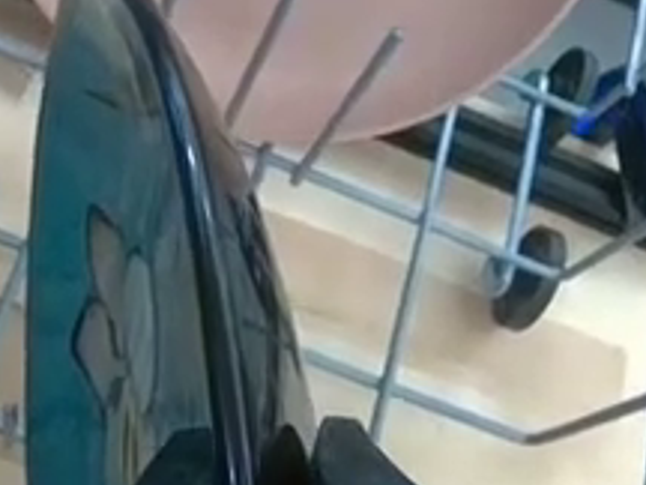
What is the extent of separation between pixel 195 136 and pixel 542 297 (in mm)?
317

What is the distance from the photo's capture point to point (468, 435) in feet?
1.278

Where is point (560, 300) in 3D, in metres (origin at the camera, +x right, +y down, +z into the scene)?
(0.100, 0.025, 0.429)

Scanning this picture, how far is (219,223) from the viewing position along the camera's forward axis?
4.03 inches

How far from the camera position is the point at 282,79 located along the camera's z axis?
35.1 centimetres

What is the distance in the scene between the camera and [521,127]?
441mm

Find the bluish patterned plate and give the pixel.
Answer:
[118,345]

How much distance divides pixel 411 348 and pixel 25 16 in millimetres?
203

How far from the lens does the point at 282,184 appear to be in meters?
0.399

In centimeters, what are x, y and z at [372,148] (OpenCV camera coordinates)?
(1.9, -3.9, 42.0)

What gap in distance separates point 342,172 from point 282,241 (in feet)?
0.138

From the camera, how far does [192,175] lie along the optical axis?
0.105m

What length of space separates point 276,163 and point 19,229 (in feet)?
0.327

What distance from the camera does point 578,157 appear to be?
17.56 inches

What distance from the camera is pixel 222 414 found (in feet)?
0.301
